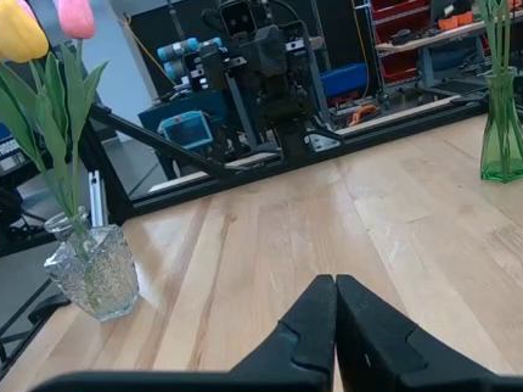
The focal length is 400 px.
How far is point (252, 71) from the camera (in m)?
0.575
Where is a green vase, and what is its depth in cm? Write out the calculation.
Location: (507, 166)
Edge pixels: (506, 72), (506, 182)
Apparent span = 182 − 72 = 110 px
Real span ≈ 12.6 cm
Distance from the camera = focal length × real span ÷ apparent span = 400 × 12.6 ÷ 110 = 45.8 cm
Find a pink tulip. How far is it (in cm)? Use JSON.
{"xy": [74, 20], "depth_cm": 43.3}
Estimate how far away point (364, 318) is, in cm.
7.8
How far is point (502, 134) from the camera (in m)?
0.459
